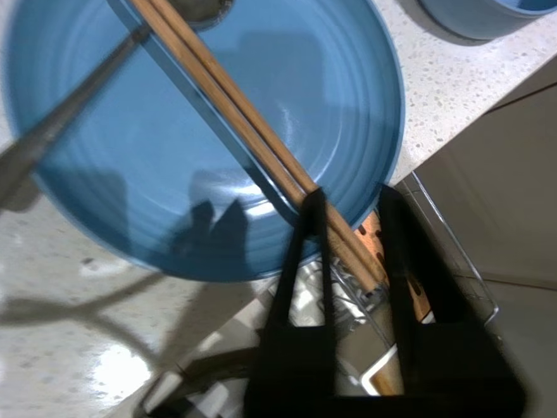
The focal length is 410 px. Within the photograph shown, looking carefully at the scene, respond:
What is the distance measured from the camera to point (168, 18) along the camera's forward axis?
20.5 cm

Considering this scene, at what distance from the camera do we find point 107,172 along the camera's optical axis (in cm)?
22.7

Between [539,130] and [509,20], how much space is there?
0.965 ft

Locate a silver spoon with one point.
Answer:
(36,150)

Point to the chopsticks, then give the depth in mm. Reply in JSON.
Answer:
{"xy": [246, 121], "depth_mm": 207}

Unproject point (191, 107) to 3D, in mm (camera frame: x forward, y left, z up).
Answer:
(241, 48, 57)

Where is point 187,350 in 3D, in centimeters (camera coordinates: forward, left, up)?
(23.4, 5.0, -7.9)

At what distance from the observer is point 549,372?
0.473 m

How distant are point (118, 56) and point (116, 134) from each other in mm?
41

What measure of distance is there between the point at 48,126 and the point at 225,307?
0.129 meters

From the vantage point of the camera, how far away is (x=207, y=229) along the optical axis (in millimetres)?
234

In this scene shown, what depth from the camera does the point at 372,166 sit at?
0.234 m

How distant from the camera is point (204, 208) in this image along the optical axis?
236mm

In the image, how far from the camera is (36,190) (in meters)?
0.234

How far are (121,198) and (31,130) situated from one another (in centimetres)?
5.1

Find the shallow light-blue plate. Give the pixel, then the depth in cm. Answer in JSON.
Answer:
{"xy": [308, 81], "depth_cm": 25.0}

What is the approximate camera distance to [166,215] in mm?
231
